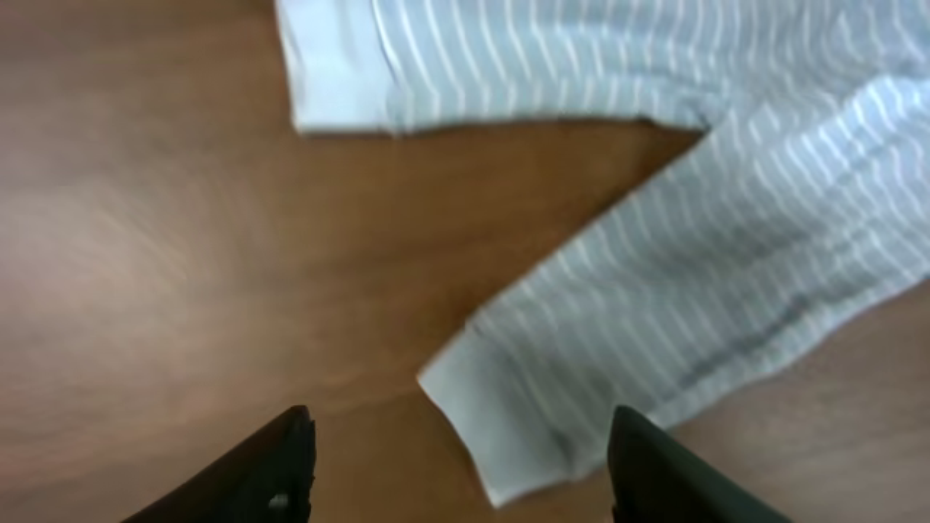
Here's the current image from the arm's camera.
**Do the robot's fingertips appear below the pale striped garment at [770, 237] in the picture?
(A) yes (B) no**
(A) yes

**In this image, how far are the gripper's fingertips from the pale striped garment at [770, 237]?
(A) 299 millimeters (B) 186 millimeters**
(B) 186 millimeters

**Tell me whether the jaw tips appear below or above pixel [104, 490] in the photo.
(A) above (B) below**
(A) above

